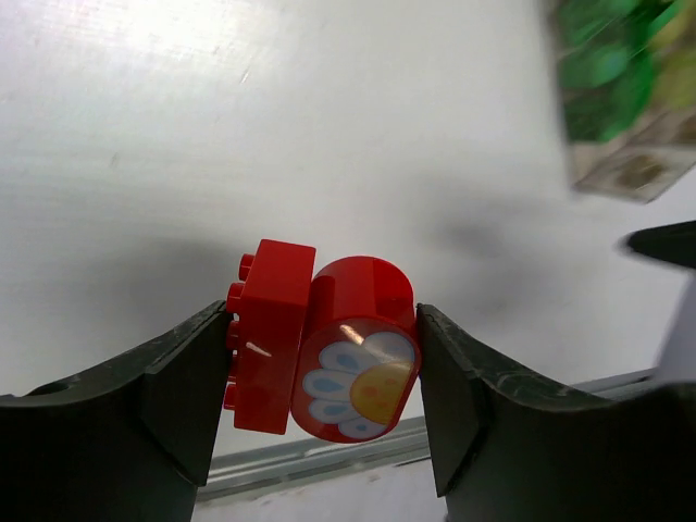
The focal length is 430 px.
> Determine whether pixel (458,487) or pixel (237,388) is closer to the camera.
pixel (458,487)
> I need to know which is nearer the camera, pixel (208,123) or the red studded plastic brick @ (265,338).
red studded plastic brick @ (265,338)
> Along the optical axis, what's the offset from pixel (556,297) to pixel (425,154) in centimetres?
-12.2
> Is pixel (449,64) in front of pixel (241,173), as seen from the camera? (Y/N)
N
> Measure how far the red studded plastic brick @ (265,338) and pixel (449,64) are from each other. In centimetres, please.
24.7
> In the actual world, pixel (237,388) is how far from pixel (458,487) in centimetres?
7.6
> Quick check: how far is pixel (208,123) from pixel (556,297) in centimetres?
36.4
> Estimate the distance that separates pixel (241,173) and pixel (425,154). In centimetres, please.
13.2
